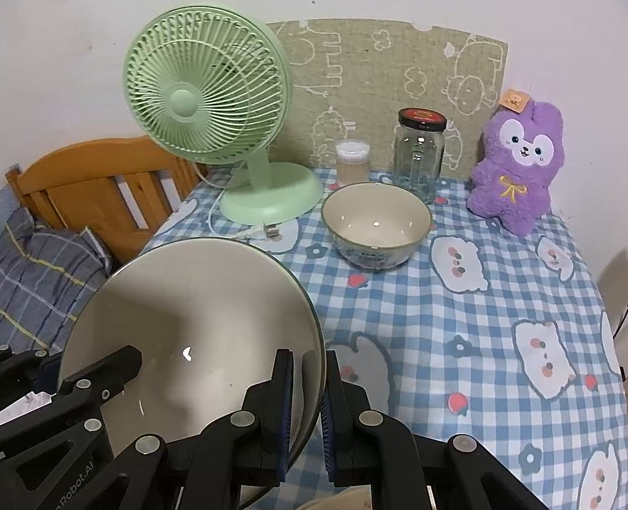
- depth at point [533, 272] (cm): 34.0
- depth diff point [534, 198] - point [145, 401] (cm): 22.7
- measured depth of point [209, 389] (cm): 14.8
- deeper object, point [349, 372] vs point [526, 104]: point [526, 104]
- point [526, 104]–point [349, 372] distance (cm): 46.0
